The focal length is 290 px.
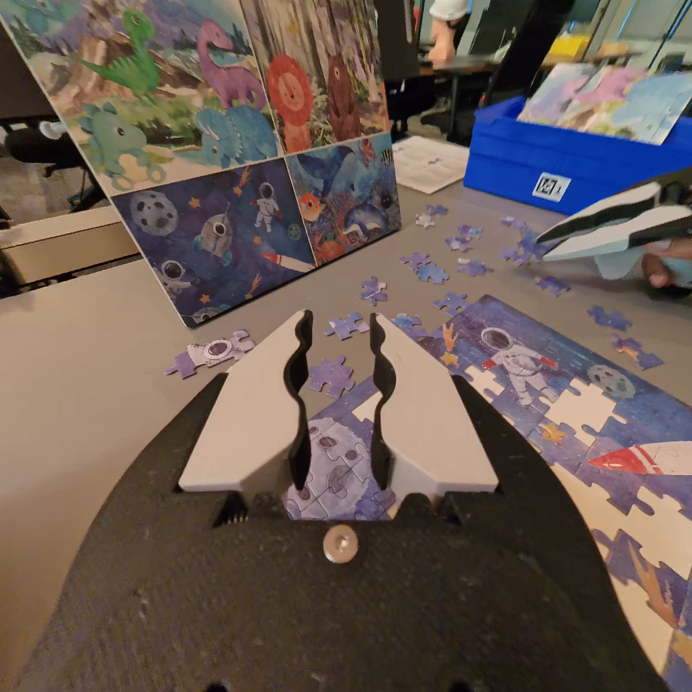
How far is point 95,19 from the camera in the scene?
18.2cm

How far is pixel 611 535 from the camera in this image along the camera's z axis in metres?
0.166

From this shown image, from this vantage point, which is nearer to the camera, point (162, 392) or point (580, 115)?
point (162, 392)

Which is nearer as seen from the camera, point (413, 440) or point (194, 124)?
point (413, 440)

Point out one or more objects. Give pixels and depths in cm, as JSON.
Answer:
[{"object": "blue bin", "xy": [561, 157], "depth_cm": 40.7}, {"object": "porthole", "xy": [211, 352], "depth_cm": 24.8}]

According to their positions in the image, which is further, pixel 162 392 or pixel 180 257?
pixel 180 257

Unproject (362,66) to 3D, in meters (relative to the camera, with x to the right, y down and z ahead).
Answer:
(0.017, -0.290, 0.301)

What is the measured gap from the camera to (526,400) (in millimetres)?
225

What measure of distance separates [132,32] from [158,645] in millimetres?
315

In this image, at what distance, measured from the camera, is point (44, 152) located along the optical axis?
1377 millimetres

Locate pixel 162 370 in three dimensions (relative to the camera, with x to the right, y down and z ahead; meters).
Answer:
(-0.149, 0.020, 0.235)

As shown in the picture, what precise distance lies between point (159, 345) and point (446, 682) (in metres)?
0.281

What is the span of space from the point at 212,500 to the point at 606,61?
15.814 ft

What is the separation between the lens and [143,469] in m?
0.066

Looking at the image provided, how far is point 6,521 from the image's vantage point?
0.534ft

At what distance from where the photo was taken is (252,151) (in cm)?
25.9

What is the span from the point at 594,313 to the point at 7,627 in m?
0.469

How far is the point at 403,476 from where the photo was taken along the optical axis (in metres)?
0.070
